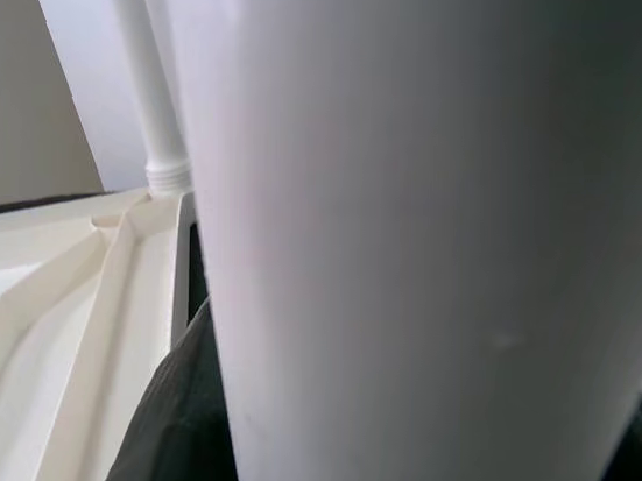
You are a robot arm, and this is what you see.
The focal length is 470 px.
the spot at pixel (260, 20) further than 9.7 cm from cam

No

For the log: distance between the spot at pixel (354, 453) and the spot at pixel (180, 381) in centimetres?

Roughly 2.5 cm

Which sits closer to the camera, the spot at pixel (197, 375) or the spot at pixel (146, 163), in this frame?

The spot at pixel (197, 375)

Camera distance of the spot at pixel (354, 453) in centimetres?

Roughly 6.1 cm

Say the depth of the spot at pixel (131, 113). Give it in centimetres.

Roughly 47.4 cm

Checking: how far is the spot at pixel (180, 381) from my camera right now in centimetres?

Roughly 6.4 cm

If I'm looking through this camera, how far away is the spot at pixel (245, 146) in centimetres?

Roughly 5.0 cm

Estimate the real-world distance between the spot at pixel (245, 146) and the spot at pixel (146, 163). Give it in centimetres.

Roughly 47.7 cm

